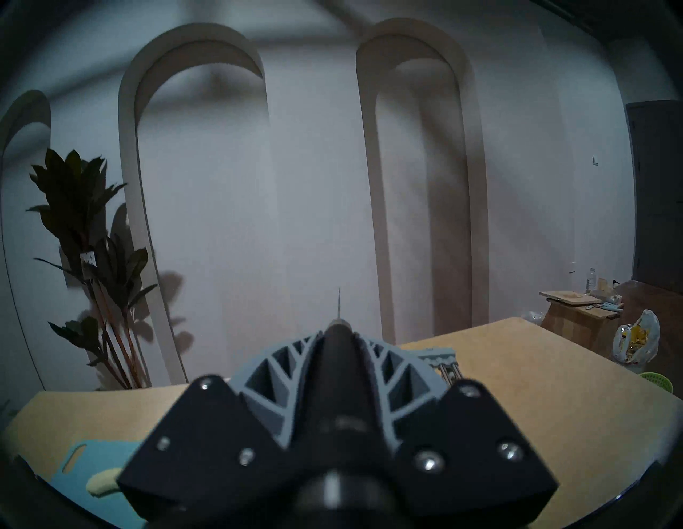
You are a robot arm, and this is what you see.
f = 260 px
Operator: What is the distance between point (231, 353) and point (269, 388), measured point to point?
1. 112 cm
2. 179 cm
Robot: 2
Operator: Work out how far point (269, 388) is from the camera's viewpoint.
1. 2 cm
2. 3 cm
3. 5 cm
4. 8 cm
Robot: 4
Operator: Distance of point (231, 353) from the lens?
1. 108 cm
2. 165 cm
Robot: 2
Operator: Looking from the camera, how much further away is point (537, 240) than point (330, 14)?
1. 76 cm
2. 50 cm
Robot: 2
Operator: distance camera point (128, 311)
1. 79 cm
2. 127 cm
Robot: 2
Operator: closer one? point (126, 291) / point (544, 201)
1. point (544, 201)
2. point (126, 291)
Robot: 2
